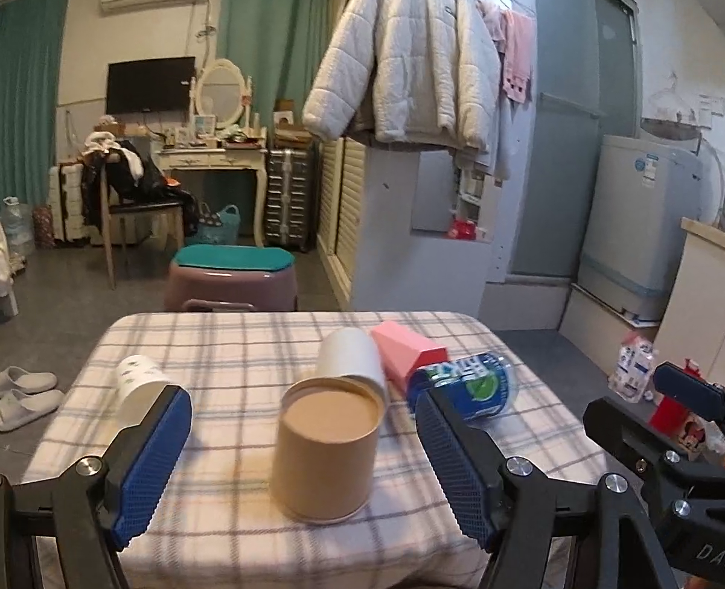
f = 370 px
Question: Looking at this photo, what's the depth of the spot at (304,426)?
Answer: 237 mm

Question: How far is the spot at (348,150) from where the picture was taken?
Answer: 1955 mm

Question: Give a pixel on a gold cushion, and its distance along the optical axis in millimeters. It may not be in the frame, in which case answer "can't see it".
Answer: can't see it

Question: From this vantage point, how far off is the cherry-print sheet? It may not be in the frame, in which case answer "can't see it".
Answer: can't see it

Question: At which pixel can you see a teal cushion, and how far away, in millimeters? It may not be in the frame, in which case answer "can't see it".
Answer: (234,258), 916 mm

